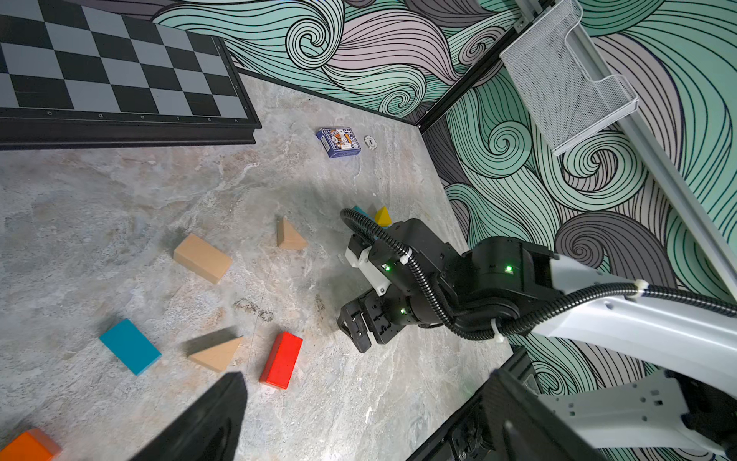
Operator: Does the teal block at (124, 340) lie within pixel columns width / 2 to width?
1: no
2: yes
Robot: 1: no
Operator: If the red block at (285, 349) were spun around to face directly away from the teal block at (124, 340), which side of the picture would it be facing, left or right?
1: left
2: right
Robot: 2: right
